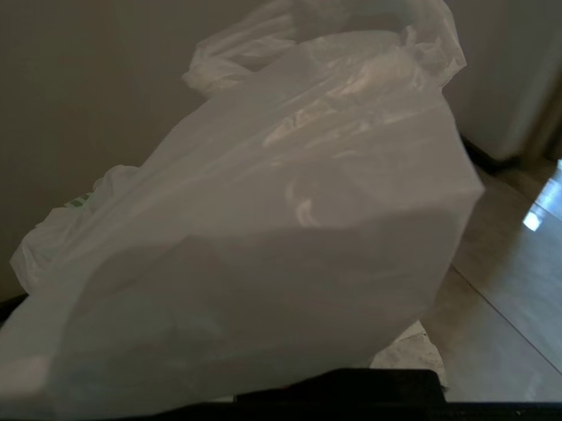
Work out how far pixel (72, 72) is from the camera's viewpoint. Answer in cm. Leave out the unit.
53.1
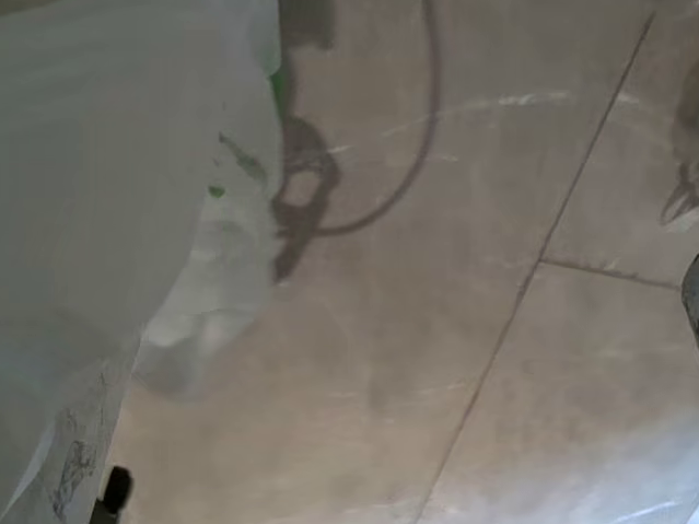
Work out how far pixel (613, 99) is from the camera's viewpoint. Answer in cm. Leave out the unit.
55.5
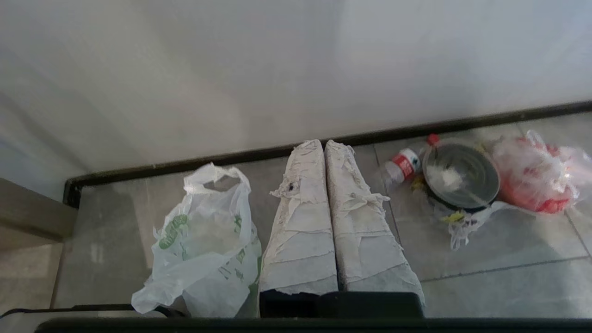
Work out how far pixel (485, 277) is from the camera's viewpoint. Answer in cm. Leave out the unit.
68.2
